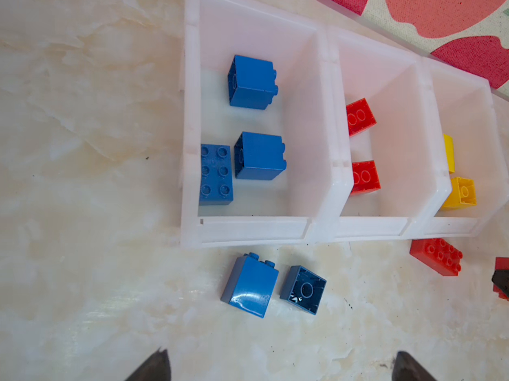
Question: Left or right: which way must the jaws travel to line up with the blue square lego at (x=301, y=289)?
Answer: right

Question: pointing line of jaws within 42 mm of the tall blue brick at (x=252, y=87)
Reply YES or NO.
Answer: NO

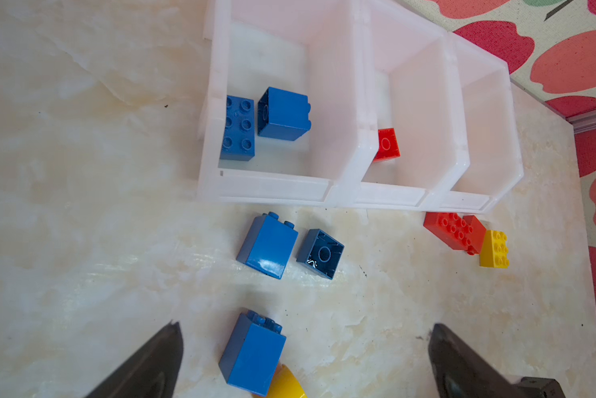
Question: Left or right: which way must the jaws travel to line up with the blue block at (x=282, y=106)?
Answer: left

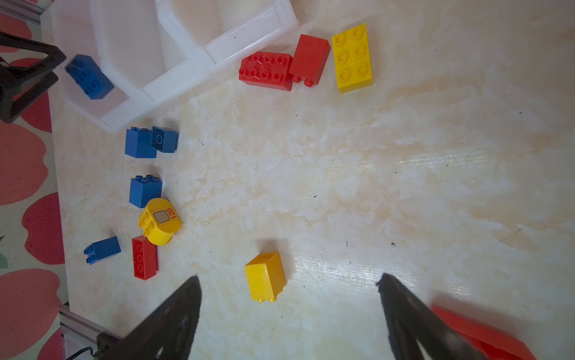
Question: Left or right: which way must the jaws travel to line up with the yellow lego at (x=354, y=76)?
Answer: right

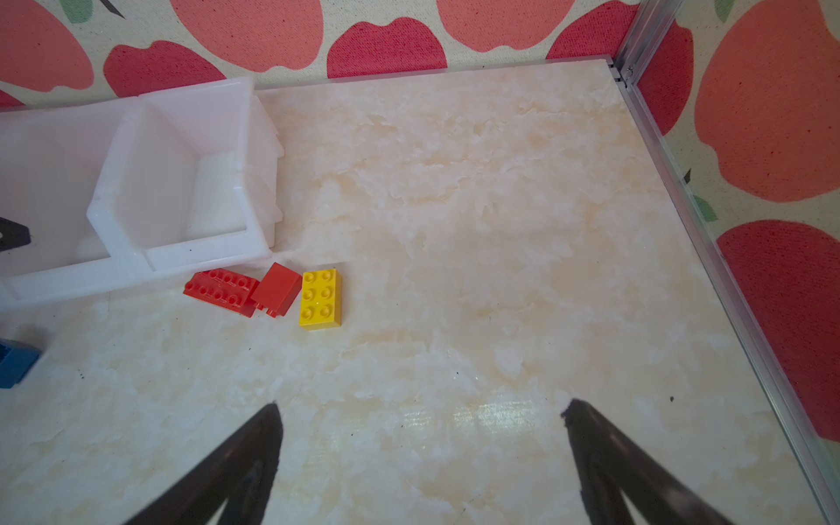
Question: Left or right: which way must the jaws travel to line up with the yellow lego?
Answer: left

